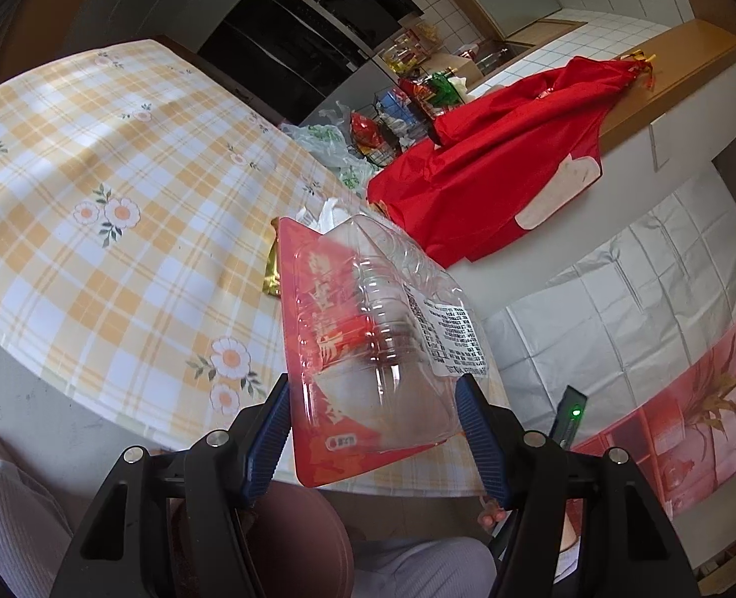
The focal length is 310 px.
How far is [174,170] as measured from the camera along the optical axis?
288 mm

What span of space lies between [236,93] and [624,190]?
209.1 cm

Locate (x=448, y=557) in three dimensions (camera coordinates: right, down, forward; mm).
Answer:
(125, 411, 352)

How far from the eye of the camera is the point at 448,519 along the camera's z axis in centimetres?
103.7

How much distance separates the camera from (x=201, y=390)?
0.682ft

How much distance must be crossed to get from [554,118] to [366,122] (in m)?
1.070

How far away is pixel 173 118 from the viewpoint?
322 millimetres

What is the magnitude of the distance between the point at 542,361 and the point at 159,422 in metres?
1.066

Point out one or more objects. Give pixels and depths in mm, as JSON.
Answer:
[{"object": "red label", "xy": [307, 332], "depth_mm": 137}, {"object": "red cloth", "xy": [503, 164], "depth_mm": 633}]

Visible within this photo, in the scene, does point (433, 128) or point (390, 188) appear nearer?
point (433, 128)

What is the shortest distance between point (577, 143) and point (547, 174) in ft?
0.428

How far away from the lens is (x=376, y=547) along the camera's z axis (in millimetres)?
473

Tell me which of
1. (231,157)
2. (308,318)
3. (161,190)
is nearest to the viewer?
(308,318)

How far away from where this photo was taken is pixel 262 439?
0.258ft

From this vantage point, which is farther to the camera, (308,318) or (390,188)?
(390,188)

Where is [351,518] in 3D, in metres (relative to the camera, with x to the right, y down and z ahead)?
(-0.053, 0.651, 0.754)

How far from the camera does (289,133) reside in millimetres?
1179

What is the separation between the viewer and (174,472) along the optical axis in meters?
0.062
